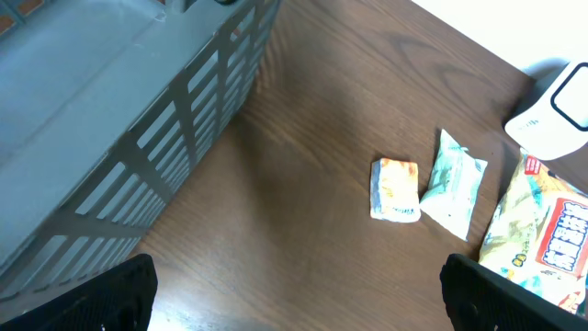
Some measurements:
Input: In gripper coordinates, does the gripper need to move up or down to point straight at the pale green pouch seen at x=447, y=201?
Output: down
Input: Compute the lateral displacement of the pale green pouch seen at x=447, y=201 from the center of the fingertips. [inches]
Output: right 7.3 in
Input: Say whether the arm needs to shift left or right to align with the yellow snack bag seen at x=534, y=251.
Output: right
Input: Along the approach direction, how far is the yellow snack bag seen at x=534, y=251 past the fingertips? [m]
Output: about 0.198 m
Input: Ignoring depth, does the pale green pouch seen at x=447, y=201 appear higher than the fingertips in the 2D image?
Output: yes
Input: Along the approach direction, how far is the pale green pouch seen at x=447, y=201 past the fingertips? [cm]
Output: about 23.7 cm
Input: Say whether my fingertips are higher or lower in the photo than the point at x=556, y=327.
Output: higher
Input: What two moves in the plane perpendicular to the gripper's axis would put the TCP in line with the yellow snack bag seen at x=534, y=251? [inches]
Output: right 11.0 in / down 6.7 in
